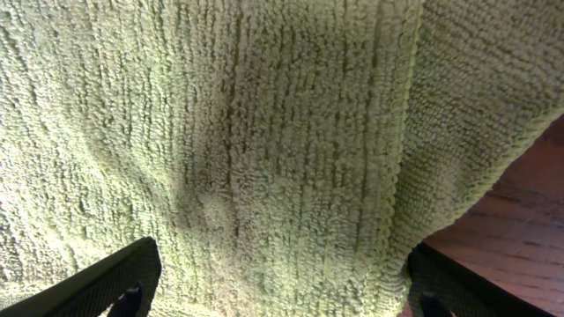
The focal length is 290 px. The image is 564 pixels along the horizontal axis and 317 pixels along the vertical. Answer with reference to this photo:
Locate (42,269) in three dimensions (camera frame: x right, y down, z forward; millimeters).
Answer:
(-110, 52, 132)

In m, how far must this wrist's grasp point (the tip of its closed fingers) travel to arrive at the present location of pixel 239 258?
0.02

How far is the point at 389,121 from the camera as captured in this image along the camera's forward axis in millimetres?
82

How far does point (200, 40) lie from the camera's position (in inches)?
3.33

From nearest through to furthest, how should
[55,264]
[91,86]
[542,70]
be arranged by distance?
[542,70], [91,86], [55,264]

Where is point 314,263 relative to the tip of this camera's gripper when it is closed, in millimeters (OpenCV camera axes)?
(12, 2, 4)

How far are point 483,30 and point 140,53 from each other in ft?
0.32

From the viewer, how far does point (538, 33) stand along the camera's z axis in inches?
2.80

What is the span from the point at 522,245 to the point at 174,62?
12.5 centimetres

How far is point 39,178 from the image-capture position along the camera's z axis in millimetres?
116

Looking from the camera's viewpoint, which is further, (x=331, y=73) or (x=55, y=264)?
(x=55, y=264)

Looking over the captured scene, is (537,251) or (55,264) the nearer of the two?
(537,251)

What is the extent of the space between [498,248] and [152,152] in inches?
4.71

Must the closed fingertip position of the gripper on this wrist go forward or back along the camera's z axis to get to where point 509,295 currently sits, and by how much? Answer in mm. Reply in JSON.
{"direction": "back", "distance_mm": 35}

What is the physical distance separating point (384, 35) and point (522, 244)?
0.08 metres

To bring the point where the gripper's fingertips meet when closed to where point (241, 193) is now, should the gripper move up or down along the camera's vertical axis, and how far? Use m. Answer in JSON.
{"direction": "up", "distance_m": 0.023}

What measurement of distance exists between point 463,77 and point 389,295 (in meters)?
0.07

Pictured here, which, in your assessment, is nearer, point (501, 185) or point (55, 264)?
point (501, 185)

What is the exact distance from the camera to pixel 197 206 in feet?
0.34

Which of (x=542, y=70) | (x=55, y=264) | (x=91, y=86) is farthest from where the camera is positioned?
(x=55, y=264)

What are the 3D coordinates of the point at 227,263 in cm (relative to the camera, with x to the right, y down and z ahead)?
(-1.9, 4.0, 10.7)

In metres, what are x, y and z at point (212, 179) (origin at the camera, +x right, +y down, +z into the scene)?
(-0.023, 0.007, 0.098)

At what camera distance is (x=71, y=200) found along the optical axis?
0.12 m

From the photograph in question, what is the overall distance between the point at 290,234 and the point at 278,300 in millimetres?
30

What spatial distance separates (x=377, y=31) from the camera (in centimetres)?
7.5

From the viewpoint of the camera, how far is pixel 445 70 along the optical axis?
7.8cm

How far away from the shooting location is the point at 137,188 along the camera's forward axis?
0.11m
